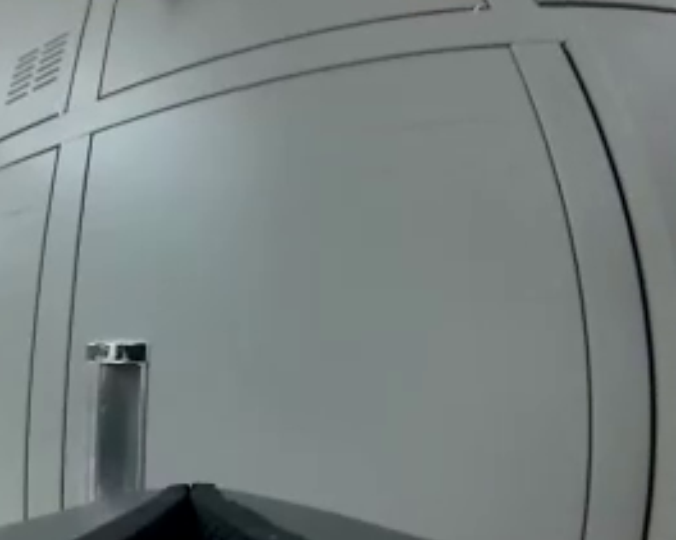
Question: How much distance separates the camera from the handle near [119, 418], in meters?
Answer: 0.166

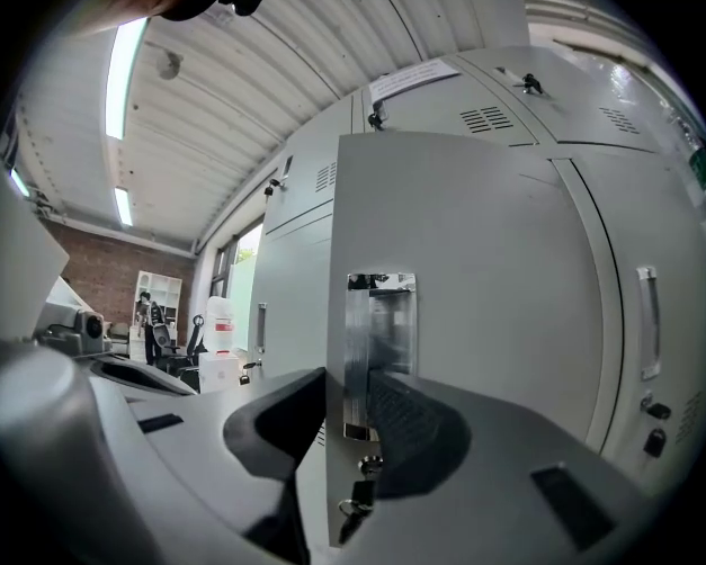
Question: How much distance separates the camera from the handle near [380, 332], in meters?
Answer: 0.103

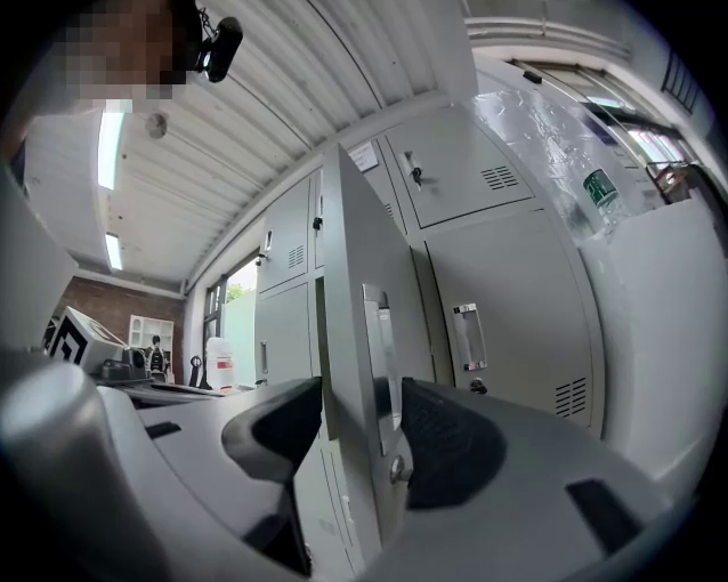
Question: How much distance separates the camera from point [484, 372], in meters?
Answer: 0.230

